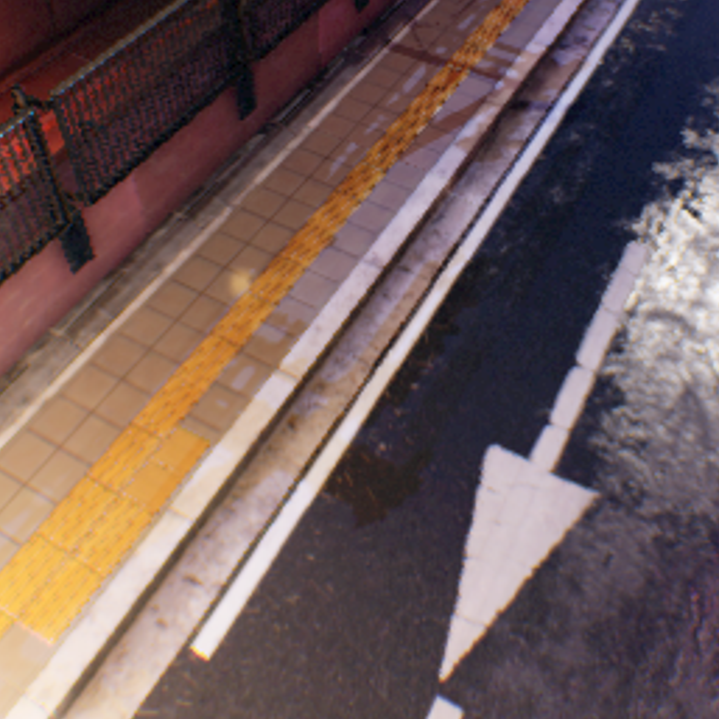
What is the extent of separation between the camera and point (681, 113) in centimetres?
987

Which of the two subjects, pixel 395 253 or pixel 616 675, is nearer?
pixel 616 675

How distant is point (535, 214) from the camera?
8.99 meters

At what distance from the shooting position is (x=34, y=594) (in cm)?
679

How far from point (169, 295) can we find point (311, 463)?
206 centimetres

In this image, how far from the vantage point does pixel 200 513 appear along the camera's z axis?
7.08 m

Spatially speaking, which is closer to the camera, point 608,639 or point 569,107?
point 608,639

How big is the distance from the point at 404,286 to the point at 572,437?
6.83ft

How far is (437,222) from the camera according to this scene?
895 centimetres

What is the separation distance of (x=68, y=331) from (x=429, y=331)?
311cm

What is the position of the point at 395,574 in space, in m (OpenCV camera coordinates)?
(0.29, 1.46, 6.97)

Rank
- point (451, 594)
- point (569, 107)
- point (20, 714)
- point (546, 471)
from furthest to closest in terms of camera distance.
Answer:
point (569, 107), point (546, 471), point (451, 594), point (20, 714)

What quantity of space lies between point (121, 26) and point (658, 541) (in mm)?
18706

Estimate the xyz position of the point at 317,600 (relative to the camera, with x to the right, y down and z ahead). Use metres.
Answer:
(-0.26, 1.59, 6.90)

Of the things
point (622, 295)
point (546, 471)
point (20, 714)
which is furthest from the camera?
point (622, 295)

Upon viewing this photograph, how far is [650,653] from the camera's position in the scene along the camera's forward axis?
21.6 ft

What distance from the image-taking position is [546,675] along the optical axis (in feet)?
21.5

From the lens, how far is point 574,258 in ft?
28.3

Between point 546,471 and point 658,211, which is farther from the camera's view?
point 658,211

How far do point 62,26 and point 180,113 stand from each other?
48.3 feet

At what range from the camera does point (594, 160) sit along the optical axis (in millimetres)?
9433

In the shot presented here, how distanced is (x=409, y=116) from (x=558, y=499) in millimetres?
4533

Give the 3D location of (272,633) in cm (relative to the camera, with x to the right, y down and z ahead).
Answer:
(-56, 177, 679)
